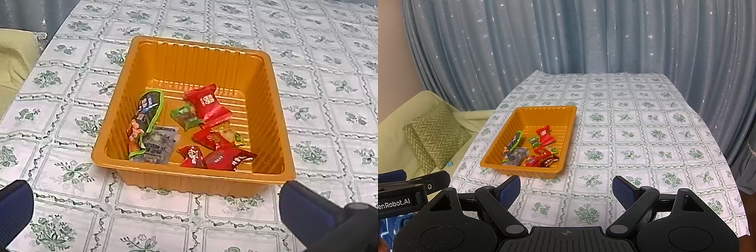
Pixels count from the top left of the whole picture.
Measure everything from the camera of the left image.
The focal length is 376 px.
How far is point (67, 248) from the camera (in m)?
0.363
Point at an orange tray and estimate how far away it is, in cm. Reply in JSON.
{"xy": [197, 64], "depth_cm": 59.1}
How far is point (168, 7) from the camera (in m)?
0.832
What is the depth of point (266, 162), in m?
0.432
